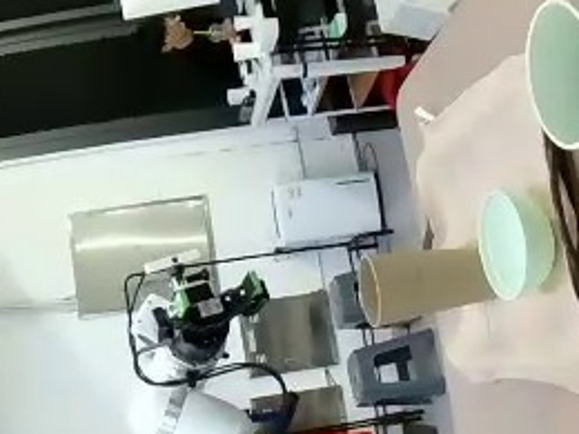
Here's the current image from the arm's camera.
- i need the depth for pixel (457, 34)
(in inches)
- 39.1 inches or so.
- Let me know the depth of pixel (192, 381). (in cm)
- Pixel (192, 381) sits about 113.6 centimeters away.
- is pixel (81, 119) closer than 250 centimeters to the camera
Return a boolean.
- False
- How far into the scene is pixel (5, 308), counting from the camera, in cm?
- Looks like 427.3 centimeters.
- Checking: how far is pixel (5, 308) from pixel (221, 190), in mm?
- Looks like 1376 millimeters.
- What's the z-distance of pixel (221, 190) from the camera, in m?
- Around 4.522 meters.
